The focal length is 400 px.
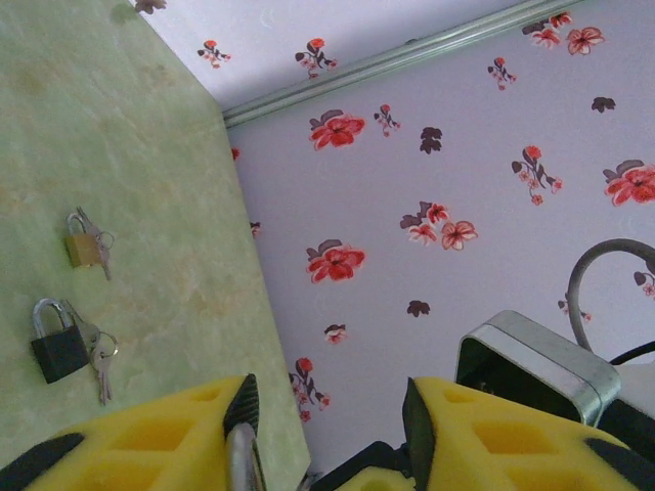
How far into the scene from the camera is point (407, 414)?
90mm

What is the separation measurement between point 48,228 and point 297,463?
0.52 meters

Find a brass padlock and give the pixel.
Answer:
(82, 246)

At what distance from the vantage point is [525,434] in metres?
0.07

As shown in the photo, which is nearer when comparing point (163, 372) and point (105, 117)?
point (163, 372)

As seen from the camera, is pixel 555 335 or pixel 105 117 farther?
pixel 105 117

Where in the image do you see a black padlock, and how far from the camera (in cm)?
[56, 348], 24.7 cm

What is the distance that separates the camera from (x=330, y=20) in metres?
0.69

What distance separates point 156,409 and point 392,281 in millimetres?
725

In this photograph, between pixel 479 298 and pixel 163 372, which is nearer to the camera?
pixel 163 372

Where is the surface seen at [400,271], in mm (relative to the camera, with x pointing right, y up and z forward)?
(141, -51, 779)

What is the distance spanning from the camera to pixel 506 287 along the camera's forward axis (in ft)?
2.45

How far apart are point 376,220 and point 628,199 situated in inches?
18.36

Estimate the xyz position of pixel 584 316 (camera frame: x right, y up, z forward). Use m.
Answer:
(0.464, -0.129, 0.719)

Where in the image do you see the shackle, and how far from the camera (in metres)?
(241, 454), 0.078 metres

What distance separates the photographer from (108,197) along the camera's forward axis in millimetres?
367

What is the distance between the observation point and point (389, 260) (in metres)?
0.79

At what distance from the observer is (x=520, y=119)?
2.578 feet

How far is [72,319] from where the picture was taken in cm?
28.0

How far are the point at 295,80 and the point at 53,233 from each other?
641mm

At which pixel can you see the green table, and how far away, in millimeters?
(154, 153), 480 millimeters
